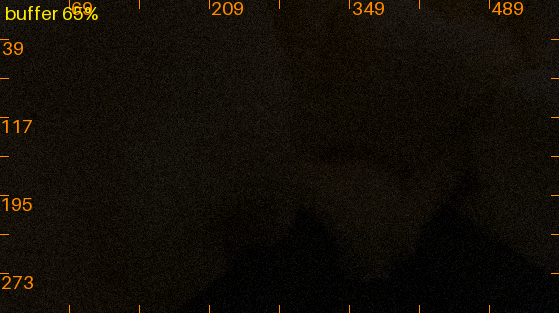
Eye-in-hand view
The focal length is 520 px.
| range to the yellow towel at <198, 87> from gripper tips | 0.05 m |
